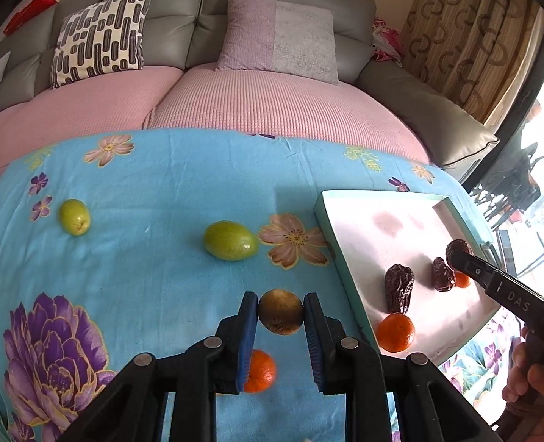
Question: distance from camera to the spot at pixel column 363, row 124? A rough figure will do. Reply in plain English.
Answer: From where the picture was taken, the spot at pixel column 363, row 124 is about 51 cm away.

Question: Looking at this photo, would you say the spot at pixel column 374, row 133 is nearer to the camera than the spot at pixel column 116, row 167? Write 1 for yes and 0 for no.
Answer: 0

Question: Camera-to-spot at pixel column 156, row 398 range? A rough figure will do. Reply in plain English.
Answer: In camera coordinates, the spot at pixel column 156, row 398 has a depth of 5 cm.

